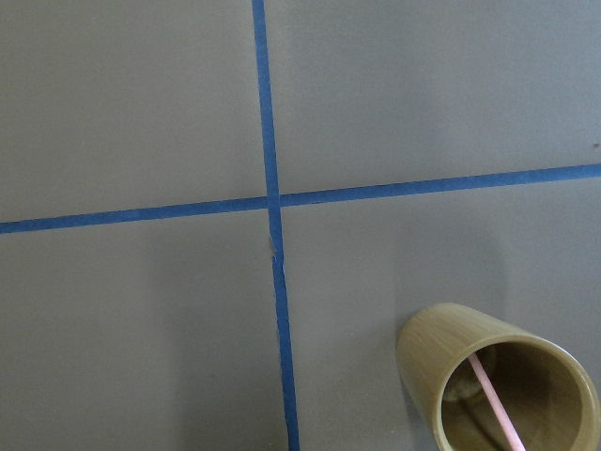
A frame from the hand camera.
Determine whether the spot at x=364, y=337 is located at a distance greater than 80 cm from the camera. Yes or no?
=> no
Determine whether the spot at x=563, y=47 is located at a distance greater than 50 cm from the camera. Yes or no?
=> no
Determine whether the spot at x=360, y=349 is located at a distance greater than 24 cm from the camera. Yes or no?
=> yes
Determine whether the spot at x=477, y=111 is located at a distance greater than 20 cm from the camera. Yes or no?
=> yes
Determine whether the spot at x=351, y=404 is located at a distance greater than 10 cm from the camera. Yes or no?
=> yes
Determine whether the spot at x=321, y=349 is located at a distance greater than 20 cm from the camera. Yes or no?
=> yes
